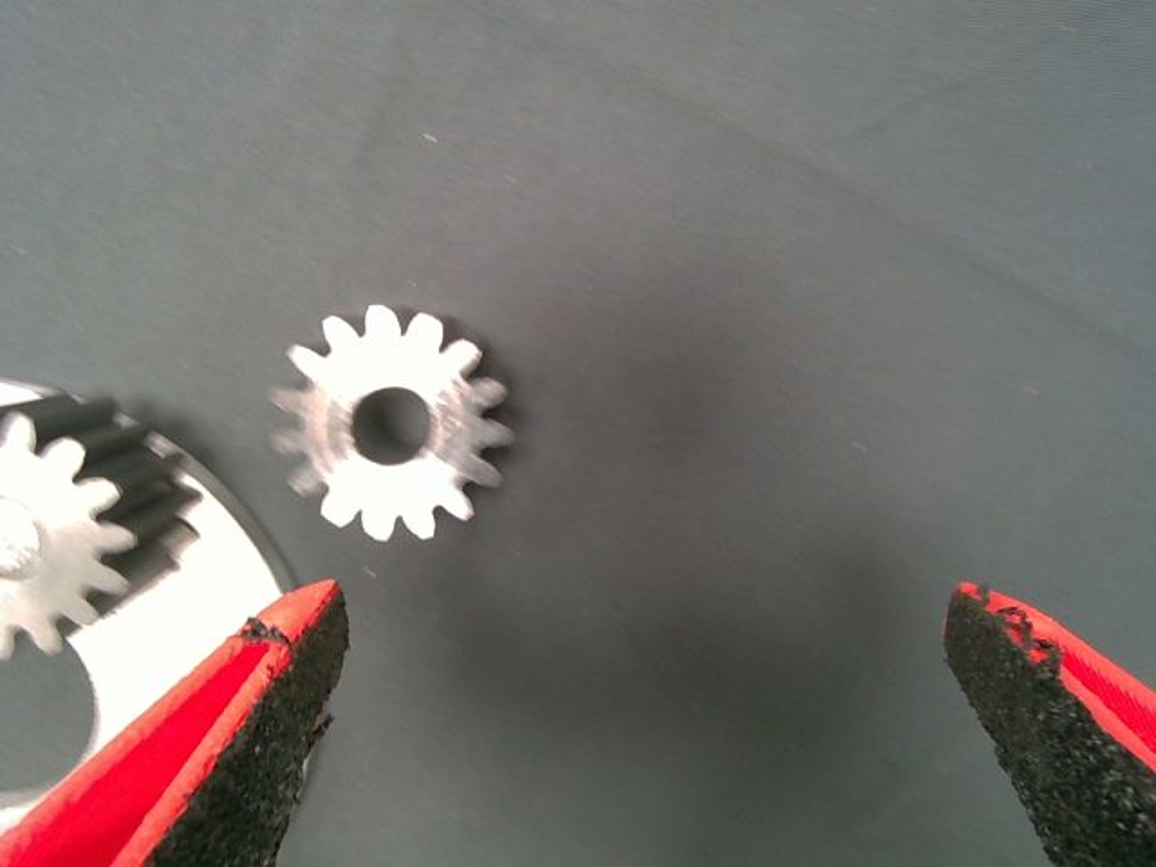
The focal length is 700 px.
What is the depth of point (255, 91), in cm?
13.5
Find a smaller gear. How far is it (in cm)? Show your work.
Pixel: (374, 365)
Endpoints: (360, 514), (428, 316)
Span in the image = sqrt((428 - 360)^2 + (514 - 316)^2) = 209 px
Real span ≈ 3.9 cm
Distance = focal length * real span / span in the image = 700 * 3.9 / 209 = 13.1 cm
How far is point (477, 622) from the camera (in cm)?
16.2
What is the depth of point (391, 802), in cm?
16.8
